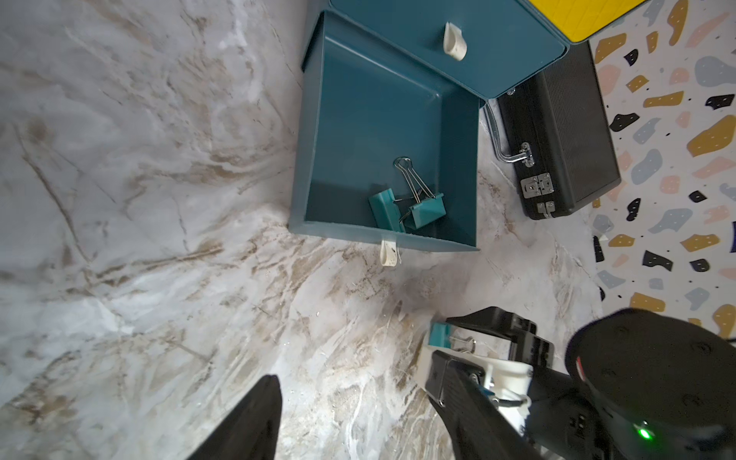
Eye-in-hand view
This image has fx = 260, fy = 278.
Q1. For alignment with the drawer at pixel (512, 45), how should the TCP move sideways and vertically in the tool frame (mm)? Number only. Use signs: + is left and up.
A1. [-117, +124]

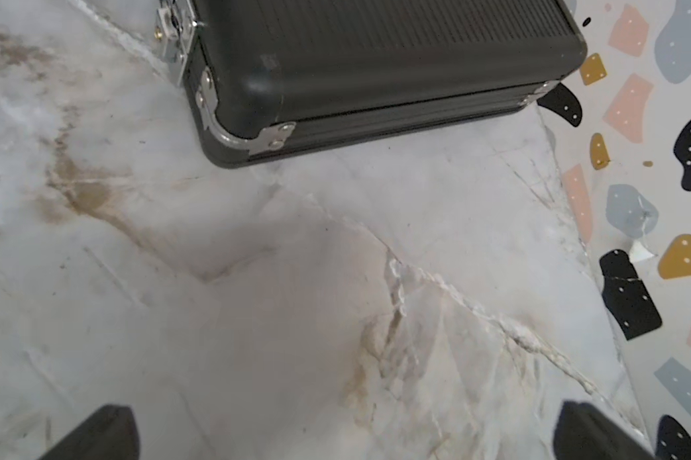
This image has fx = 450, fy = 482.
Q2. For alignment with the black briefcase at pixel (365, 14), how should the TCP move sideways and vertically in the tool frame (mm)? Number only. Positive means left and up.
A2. [-5, +62]

